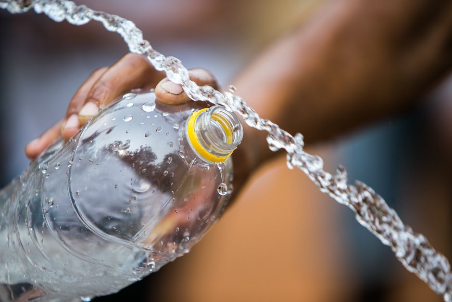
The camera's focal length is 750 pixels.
Please tell me the depth of the yellow bottle ring at (196, 140) as seen from the camera. In centimeters, please.
Answer:
About 37.0 cm.
Measured side to side, is the yellow bottle ring at (196, 140) larger than 4 cm?
Answer:
Nope
